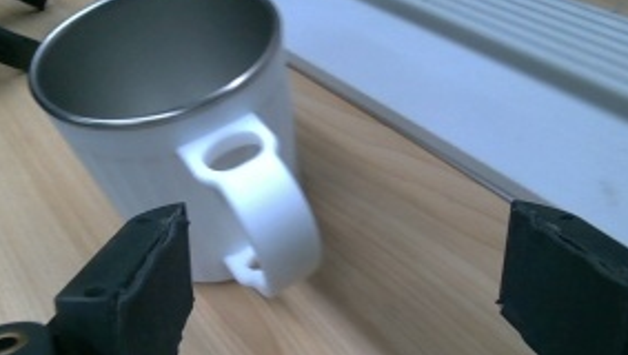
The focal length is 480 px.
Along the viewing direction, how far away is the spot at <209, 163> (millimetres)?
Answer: 149 mm
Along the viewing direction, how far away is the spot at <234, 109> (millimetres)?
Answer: 150 mm
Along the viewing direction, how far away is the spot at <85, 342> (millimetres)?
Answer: 62 mm
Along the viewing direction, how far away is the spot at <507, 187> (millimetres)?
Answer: 227 mm
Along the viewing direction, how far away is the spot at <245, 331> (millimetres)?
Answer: 200 mm
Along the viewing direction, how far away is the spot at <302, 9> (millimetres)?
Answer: 334 mm
